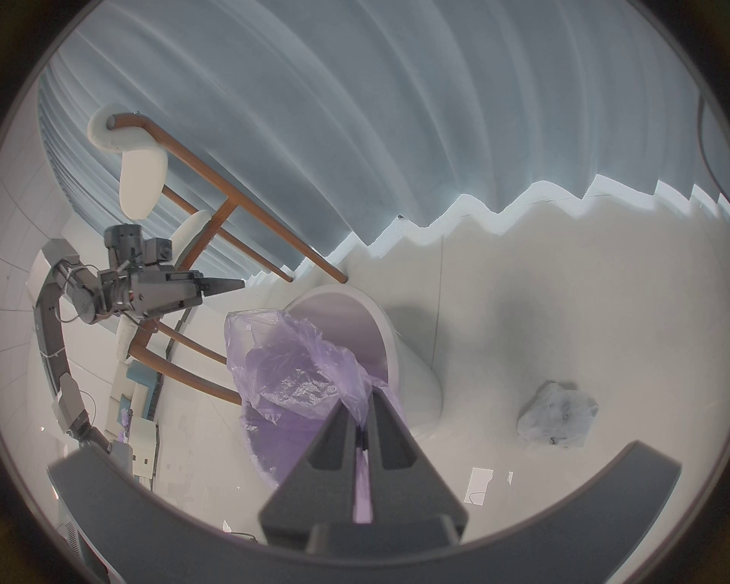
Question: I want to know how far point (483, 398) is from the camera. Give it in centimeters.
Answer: 26.7 cm

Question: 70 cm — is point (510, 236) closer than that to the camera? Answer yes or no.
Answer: yes

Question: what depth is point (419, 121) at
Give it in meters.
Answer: 0.315 m

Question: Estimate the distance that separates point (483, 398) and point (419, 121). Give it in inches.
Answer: 20.9 in

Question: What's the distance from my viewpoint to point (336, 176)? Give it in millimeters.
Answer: 450 mm

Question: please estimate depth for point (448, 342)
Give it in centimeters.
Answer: 35.2 cm

